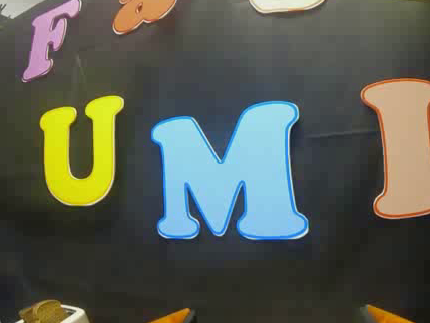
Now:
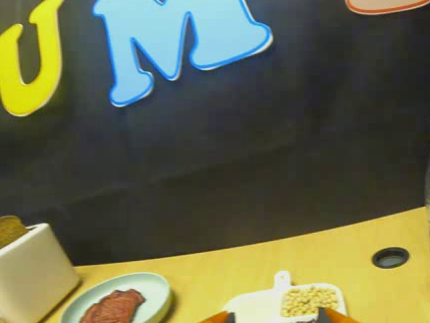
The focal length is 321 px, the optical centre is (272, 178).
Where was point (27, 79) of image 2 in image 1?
[77, 173]
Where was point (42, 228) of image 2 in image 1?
[80, 314]
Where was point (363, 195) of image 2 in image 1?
out of view
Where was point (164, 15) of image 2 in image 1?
[220, 174]
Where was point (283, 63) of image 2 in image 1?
[311, 241]
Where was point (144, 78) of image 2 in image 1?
[192, 223]
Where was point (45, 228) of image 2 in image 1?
[82, 314]
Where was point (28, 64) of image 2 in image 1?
[79, 158]
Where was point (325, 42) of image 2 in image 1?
[348, 231]
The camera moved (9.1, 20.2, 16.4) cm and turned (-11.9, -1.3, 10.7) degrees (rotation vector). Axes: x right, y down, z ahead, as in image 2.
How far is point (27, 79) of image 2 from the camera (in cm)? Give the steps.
In image 1: (77, 173)
Lens distortion: too large to triangulate
Depth ≈ 59.5 cm
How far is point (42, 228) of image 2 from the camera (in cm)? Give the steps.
In image 1: (80, 314)
Lens distortion: too large to triangulate
Depth ≈ 53.8 cm
